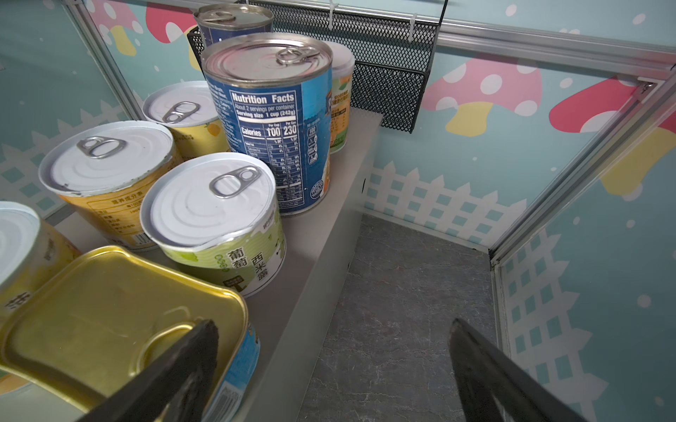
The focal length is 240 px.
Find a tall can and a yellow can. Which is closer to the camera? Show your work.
Tall can: at (266, 72), depth ≈ 14.1 cm
Yellow can: at (179, 107), depth ≈ 20.7 cm
Comparison: 14.1 < 20.7
Closer: tall can
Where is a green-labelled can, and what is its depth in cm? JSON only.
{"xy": [210, 210], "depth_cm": 13.6}
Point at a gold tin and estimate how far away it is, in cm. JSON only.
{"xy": [116, 308], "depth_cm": 10.8}
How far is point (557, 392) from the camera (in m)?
0.377
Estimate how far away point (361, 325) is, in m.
0.486
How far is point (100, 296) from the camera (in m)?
0.111
